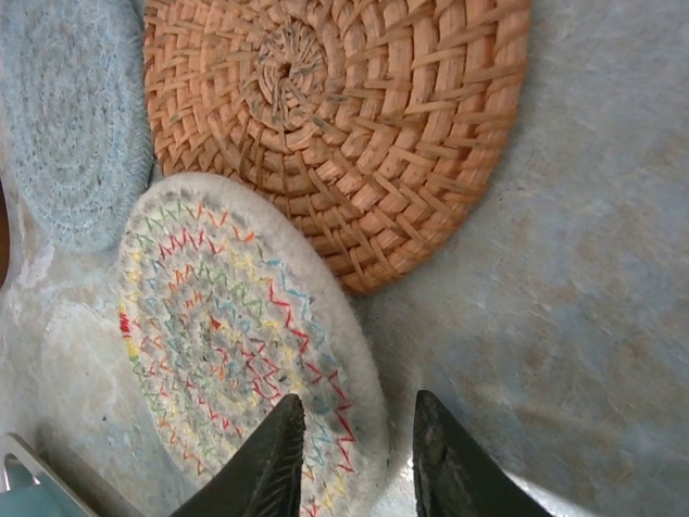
(1) Okay, pixel (167, 353) versus the zigzag coaster near (216, 326): which one's closer to the camera?
Solution: zigzag coaster near (216, 326)
(2) Okay, pixel (216, 413) versus pixel (421, 431): which one's closer to the camera?
Solution: pixel (421, 431)
(3) Okay, pixel (453, 437) versus pixel (193, 165): which one's closer to the camera?
Solution: pixel (453, 437)
(4) Okay, pixel (70, 499) versus pixel (624, 239): which one's closer to the camera?
Solution: pixel (624, 239)
(5) Give me the direct distance from pixel (167, 353) to the zigzag coaster near (216, 326). (Unit: centimetres)
Solution: 3.2
(6) Estimate, in the real 3D scene, the distance from pixel (216, 413) to pixel (70, 499). (Unit: centimetres)
Solution: 14.2
(7) Using depth, how far is pixel (624, 239) from pixel (193, 165), in centimetres?
Solution: 10.4
